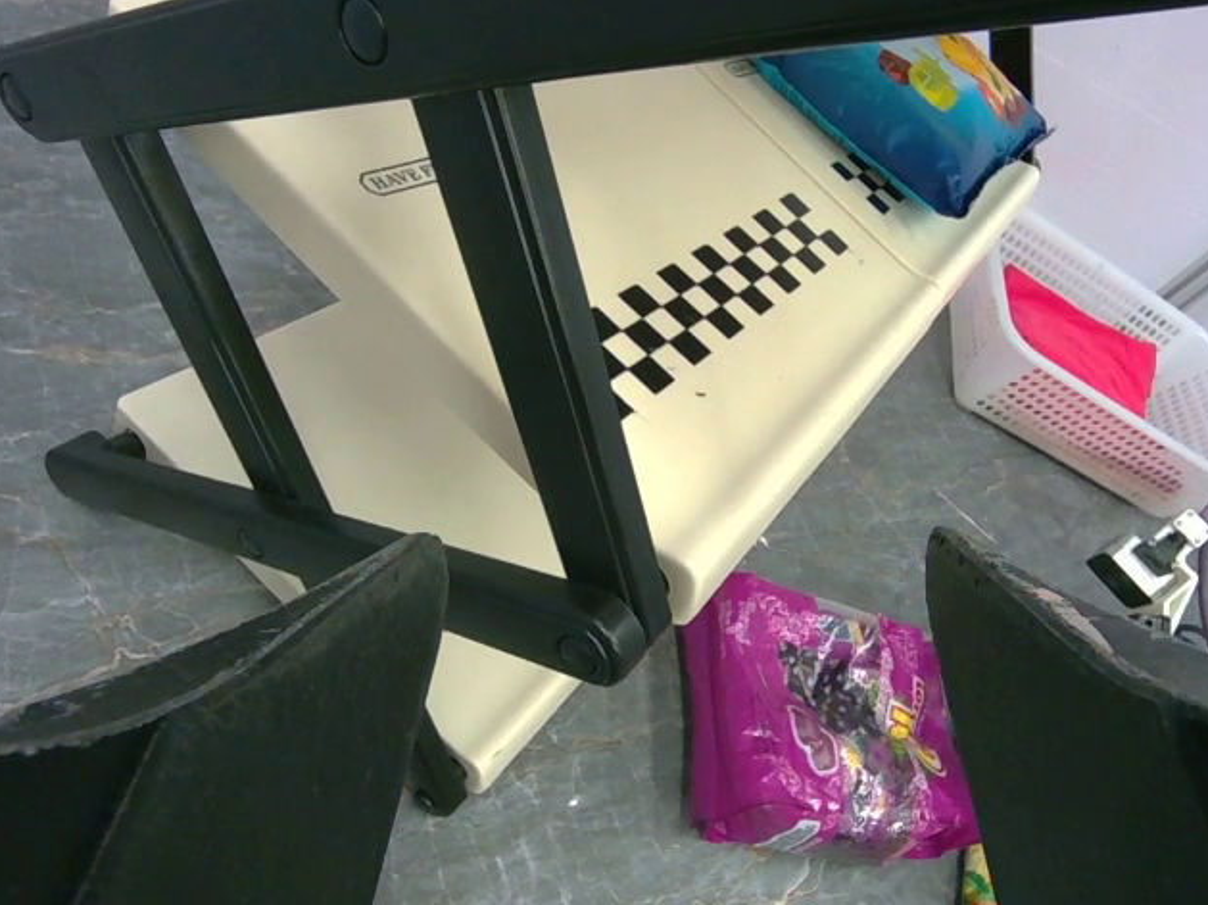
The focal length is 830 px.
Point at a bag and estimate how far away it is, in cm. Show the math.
Pixel: (824, 756)
Endpoints: (821, 606), (836, 846)
Size in pixels = √((836 - 821)² + (846 - 606)²) = 240 px
Actual size ≈ 12.8 cm
Depth = focal length · actual size / size in pixels = 830 · 12.8 / 240 = 44.3 cm
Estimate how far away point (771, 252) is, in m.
0.345
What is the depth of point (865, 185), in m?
0.417
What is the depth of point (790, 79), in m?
0.421
